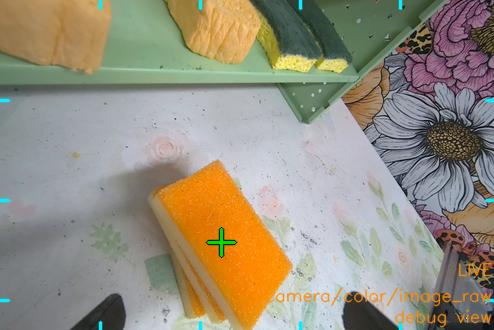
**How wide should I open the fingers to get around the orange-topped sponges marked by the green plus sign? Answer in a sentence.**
The breadth of the orange-topped sponges marked by the green plus sign is about 7.0 centimetres.

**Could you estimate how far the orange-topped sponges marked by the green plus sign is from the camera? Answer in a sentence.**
From the viewpoint of this photo, the orange-topped sponges marked by the green plus sign is 17.9 centimetres away.

